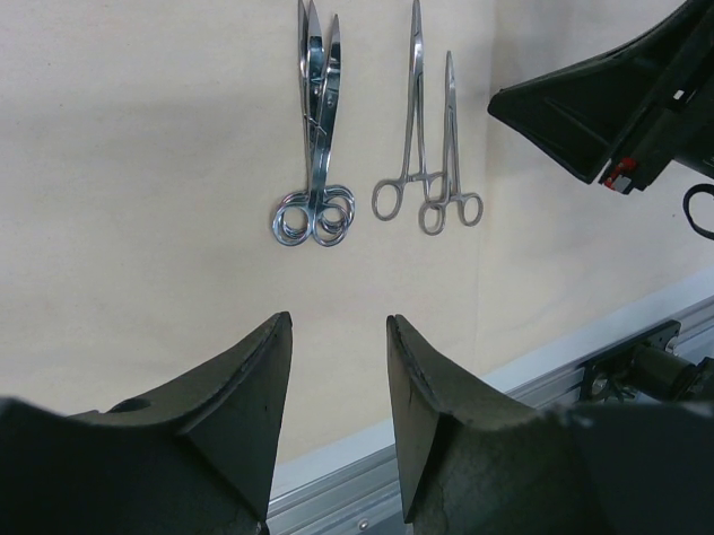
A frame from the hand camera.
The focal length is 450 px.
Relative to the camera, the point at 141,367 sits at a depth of 26.2 centimeters.
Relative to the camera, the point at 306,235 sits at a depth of 28.5 centimeters.
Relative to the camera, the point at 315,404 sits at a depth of 33.9 centimeters.
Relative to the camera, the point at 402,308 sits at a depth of 35.2 centimeters.
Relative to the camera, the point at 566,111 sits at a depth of 25.2 centimeters.
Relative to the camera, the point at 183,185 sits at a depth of 24.3 centimeters.
